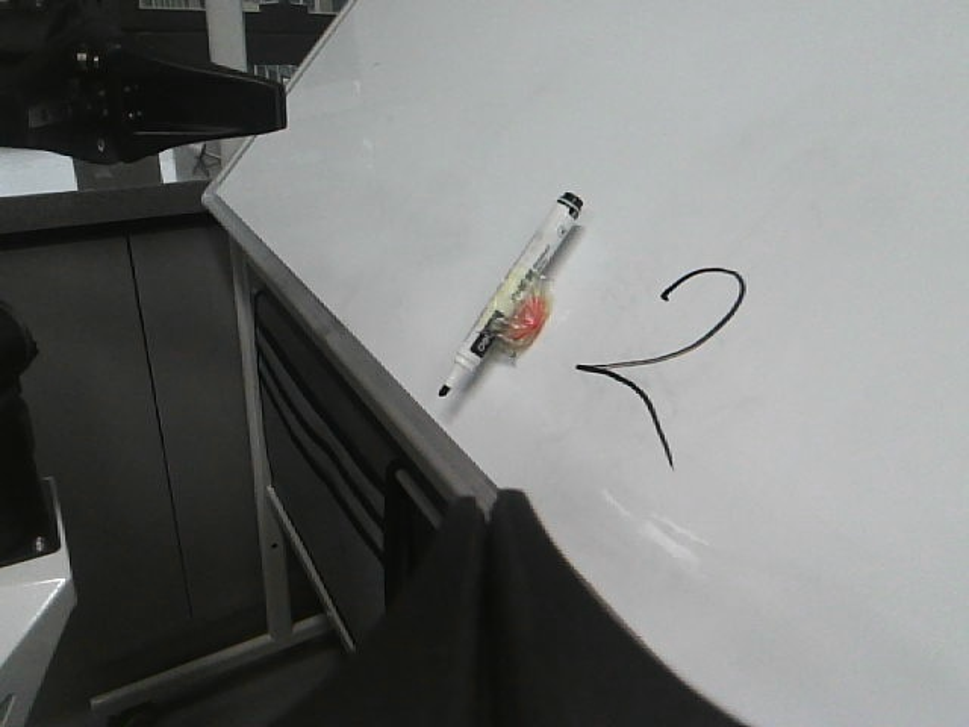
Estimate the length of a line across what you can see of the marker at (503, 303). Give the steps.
Real size ≈ 13.9 cm
Edge pixels: (440, 396), (576, 197)
Apparent size = √((576 − 440)² + (396 − 197)²) = 241 px
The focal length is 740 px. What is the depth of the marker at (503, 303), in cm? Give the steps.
Distance from the camera = focal length × real size / apparent size = 740 × 13.9 / 241 = 42.7 cm
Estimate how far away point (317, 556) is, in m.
0.90
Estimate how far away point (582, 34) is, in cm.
52.7
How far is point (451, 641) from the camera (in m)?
0.07
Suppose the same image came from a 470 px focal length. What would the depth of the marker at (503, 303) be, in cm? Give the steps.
Distance from the camera = focal length × real size / apparent size = 470 × 13.9 / 241 = 27.1 cm
